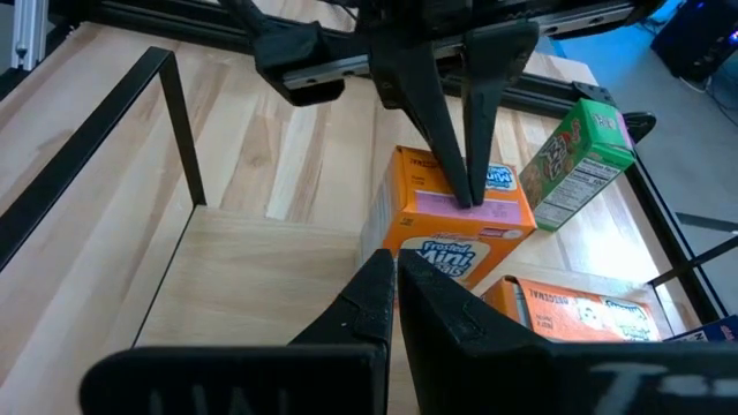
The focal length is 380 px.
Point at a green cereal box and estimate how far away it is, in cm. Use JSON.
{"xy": [582, 157], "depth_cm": 33.0}
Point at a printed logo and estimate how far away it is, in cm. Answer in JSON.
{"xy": [501, 178], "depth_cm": 19.7}
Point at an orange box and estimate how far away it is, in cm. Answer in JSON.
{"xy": [465, 240], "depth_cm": 19.1}
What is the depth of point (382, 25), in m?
0.172
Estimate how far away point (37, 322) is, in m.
0.259
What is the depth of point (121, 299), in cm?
28.0
